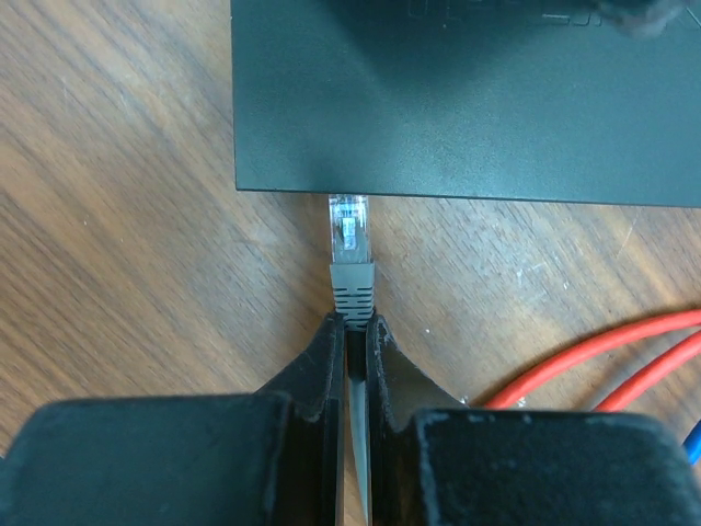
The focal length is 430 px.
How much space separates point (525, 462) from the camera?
0.03 metres

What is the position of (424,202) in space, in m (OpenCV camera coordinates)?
(0.021, -0.022, 0.142)

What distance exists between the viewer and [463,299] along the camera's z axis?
151mm

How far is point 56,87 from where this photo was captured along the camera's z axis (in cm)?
13.2

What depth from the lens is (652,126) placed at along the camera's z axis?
0.11 m

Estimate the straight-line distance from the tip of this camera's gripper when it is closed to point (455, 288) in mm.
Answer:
37

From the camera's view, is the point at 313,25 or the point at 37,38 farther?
the point at 37,38

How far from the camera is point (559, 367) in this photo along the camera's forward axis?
0.15 meters

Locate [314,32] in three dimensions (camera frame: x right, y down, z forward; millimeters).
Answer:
(-10, -56, 101)

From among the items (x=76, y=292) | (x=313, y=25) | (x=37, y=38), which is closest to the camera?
(x=313, y=25)

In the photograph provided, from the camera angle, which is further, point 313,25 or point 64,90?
point 64,90

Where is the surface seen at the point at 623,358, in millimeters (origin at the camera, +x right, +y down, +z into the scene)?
(98, 33, 158)

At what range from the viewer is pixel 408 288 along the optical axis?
15.0 cm

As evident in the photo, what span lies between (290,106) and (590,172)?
80 millimetres

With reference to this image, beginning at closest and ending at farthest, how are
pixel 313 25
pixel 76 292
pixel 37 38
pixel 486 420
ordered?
pixel 486 420
pixel 313 25
pixel 37 38
pixel 76 292

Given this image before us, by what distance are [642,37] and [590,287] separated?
79 millimetres

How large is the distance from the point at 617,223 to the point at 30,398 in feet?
0.72

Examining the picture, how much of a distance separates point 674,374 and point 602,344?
0.04 meters

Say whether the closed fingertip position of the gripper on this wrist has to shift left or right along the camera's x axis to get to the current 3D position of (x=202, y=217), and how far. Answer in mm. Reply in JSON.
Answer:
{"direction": "left", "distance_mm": 51}

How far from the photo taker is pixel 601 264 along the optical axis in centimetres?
14.8

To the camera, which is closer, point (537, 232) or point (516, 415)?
point (516, 415)

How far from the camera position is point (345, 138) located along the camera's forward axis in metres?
0.11

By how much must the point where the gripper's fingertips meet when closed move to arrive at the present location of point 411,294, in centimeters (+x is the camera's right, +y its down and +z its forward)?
(2.0, -0.9, 0.1)

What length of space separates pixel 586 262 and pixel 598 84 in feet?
0.21

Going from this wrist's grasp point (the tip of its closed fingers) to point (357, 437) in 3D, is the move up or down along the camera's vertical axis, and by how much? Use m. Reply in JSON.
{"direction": "down", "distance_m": 0.038}

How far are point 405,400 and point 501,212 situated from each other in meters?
0.09

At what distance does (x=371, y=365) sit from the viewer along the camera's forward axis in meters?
0.10
